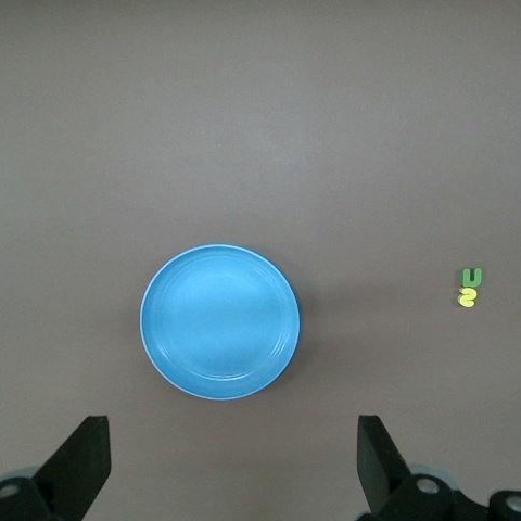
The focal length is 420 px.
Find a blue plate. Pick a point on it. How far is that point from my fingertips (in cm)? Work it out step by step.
Where the fingertips would meet: pixel (235, 424), depth ≈ 16.4 cm
Blue plate: pixel (218, 309), depth ≈ 53.8 cm
Forward = object depth - fingertip depth = 53.8 - 16.4 = 37.4 cm
Right of the fingertips ≈ -4.5 cm
Down from the fingertips ≈ -0.5 cm
Total distance = √(forward² + right² + down²) = √(37.4² + (-4.5)² + (-0.5)²) = 37.7 cm
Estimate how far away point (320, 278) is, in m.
0.537
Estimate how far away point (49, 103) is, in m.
0.515
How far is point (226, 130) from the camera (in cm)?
51.7
